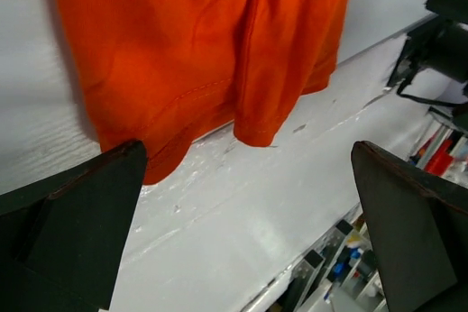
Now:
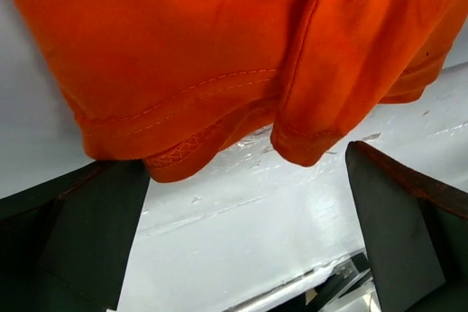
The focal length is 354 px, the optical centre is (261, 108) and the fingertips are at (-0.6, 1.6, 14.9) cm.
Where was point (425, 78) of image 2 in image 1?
[328, 69]
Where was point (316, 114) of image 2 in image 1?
[264, 106]
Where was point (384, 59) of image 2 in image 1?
[301, 59]
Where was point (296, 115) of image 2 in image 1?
[251, 109]
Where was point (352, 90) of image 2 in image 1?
[284, 84]
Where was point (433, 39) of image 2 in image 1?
[327, 40]
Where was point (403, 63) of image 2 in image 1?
[312, 60]
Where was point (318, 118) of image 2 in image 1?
[266, 108]
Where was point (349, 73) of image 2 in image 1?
[280, 72]
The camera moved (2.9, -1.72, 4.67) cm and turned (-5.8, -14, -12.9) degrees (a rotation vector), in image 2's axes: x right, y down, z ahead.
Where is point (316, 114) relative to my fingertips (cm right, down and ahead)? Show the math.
Same point in image 1: (264, 106)
Lens distortion: small
With the camera's turn undone = (264, 106) rotated by (5.8, 14, 12.9) degrees = (357, 80)
Shift in x = 357 − 316 = 41 px
Pixels from centre = 357 − 261 = 96 px
Depth = (focal length × move right − pixels from centre × move ahead) / shift = (354 × 2.9 − 96 × 4.67) / 41 = (1026.6 − 448.32) / 41 = 578.28 / 41 = 14.1 cm
Right of the camera = (x − centre x) × depth / focal length = (316 − 261) × 14.1 / 354 = 2.2 cm
Down from the camera = (y − centre y) × depth / focal length = (114 − 108) × 14.1 / 354 = 0.2 cm
From the fingertips = (right, down, depth) − fingertips = (2.2, 0.2, 14.1) − (-0.6, 1.6, 14.9) = (2.8, -1.4, -0.8) cm
Would closing now pinch that exact spot? maybe
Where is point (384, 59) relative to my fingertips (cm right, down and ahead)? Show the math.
Same point in image 1: (301, 59)
Lens distortion: small
With the camera's turn undone = (301, 59) rotated by (5.8, 14, 12.9) degrees = (409, 39)
Shift in x = 409 − 384 = 25 px
Pixels from centre = 409 − 261 = 148 px
Depth = (focal length × move right − pixels from centre × move ahead) / shift = (354 × 2.9 − 148 × 4.67) / 25 = (1026.6 − 691.16) / 25 = 335.44 / 25 = 13.4 cm
Right of the camera = (x − centre x) × depth / focal length = (384 − 261) × 13.4 / 354 = 4.7 cm
Down from the camera = (y − centre y) × depth / focal length = (59 − 108) × 13.4 / 354 = -1.9 cm
From the fingertips = (right, down, depth) − fingertips = (4.7, -1.9, 13.4) − (-0.6, 1.6, 14.9) = (5.3, -3.5, -1.5) cm
Would closing now pinch that exact spot? no
